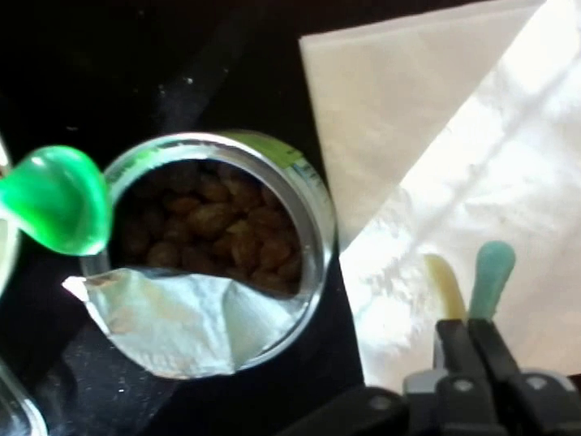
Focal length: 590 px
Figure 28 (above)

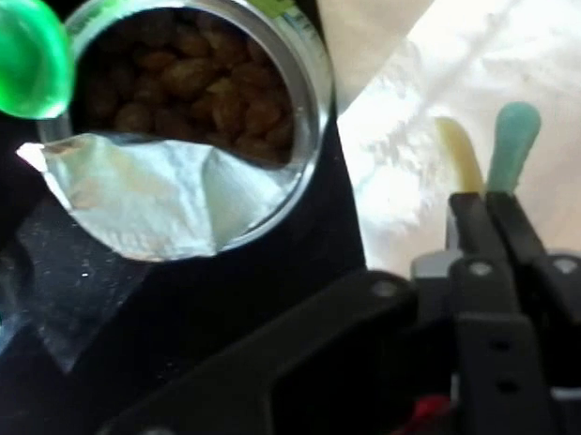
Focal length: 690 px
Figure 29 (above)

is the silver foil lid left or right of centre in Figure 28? Left.
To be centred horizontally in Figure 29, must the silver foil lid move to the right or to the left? Right.
